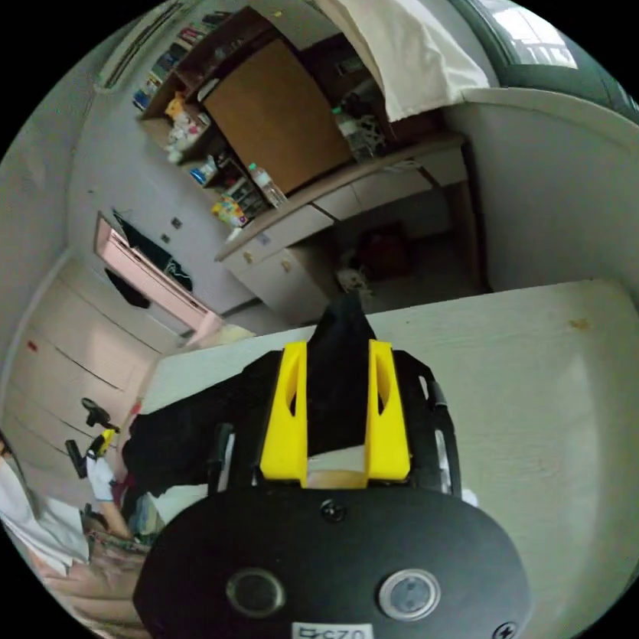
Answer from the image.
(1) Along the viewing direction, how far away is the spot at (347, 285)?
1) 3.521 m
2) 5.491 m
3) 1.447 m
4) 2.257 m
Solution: 3)
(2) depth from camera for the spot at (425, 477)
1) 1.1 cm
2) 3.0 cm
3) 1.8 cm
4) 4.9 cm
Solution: 4)
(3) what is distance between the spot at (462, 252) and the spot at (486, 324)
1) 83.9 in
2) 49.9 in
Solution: 2)
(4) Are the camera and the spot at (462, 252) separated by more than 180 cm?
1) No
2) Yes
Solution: 1)
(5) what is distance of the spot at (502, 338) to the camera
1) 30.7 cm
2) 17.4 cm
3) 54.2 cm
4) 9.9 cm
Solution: 2)
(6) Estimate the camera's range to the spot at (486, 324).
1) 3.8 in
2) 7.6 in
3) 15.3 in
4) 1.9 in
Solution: 2)
